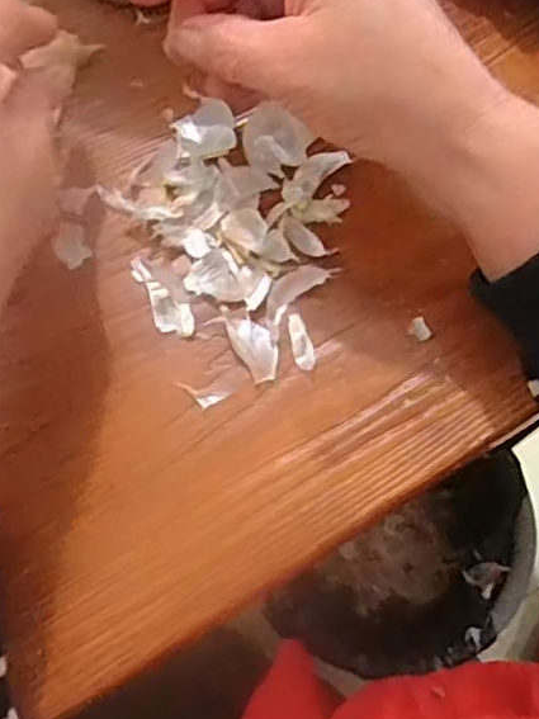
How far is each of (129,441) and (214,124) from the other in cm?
15.0

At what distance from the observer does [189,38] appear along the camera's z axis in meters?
0.310

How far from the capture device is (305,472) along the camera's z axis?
0.319 m

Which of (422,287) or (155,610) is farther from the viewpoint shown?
(422,287)

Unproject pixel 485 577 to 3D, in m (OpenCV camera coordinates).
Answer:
(0.216, 0.219, 0.751)

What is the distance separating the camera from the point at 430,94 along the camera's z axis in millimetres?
265

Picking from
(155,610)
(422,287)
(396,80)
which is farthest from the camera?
(422,287)

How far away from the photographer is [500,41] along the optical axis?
0.378 meters

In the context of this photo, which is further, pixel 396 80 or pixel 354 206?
pixel 354 206

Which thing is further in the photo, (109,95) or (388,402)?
(109,95)

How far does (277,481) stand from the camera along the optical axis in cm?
31.8

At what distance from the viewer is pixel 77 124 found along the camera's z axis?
0.372 metres

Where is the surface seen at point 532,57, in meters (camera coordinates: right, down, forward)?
(0.124, -0.141, 0.372)

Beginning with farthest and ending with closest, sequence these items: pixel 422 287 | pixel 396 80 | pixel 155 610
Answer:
pixel 422 287 > pixel 155 610 > pixel 396 80

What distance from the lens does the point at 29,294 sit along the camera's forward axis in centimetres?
34.9

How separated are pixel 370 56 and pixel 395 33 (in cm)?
1.0

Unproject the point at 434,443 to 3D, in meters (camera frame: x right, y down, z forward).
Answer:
(0.069, 0.036, 0.321)

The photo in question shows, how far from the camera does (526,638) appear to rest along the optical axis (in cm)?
97.6

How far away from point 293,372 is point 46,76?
0.151m

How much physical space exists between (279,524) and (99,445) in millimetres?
82

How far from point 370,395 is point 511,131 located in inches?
4.62

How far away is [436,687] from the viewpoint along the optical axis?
62.7cm

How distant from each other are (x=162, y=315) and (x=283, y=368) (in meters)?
0.058
